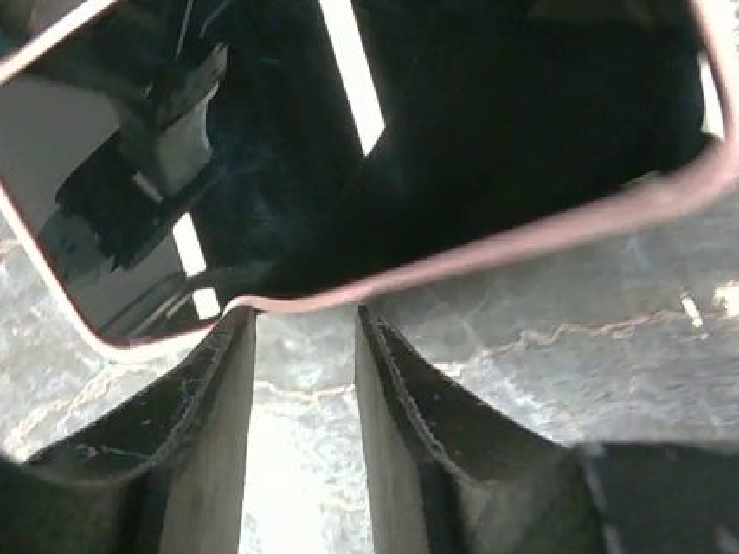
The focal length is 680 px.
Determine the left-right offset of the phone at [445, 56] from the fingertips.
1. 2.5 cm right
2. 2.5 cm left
1. 2.5 cm right
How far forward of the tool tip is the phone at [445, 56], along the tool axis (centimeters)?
1.9 cm
